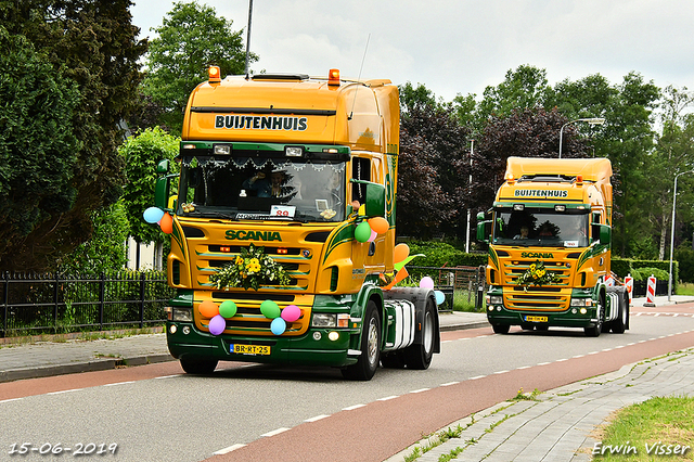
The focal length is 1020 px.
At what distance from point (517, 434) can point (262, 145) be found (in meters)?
5.59

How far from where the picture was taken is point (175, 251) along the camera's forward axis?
12930 mm

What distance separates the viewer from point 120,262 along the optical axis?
21438 mm

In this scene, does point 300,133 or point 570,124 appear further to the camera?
point 570,124

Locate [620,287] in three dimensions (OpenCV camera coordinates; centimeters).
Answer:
(779, 162, 2908)

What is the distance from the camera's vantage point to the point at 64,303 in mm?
18391

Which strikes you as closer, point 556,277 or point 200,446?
point 200,446

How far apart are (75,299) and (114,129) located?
3.29 meters

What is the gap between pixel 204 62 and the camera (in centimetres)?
6234

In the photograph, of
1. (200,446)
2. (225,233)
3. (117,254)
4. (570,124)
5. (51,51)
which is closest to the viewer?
(200,446)

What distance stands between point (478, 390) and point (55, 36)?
967 cm

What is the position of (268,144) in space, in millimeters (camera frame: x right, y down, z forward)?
(-990, -1086, 12867)

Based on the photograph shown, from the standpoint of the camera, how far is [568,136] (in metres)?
59.5

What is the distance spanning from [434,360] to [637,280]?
4774 centimetres

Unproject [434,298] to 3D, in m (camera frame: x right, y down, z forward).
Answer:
(1.42, 1.11, 16.66)

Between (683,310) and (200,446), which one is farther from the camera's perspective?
(683,310)

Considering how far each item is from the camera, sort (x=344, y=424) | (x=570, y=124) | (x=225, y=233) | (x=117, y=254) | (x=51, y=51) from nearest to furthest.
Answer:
(x=344, y=424)
(x=225, y=233)
(x=51, y=51)
(x=117, y=254)
(x=570, y=124)

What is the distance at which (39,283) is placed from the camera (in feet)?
59.2

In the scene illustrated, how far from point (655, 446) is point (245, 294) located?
20.4ft

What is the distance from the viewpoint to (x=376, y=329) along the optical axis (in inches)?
544

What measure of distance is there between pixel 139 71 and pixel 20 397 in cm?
1007

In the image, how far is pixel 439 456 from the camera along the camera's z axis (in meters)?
7.67

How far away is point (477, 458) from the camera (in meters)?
7.57
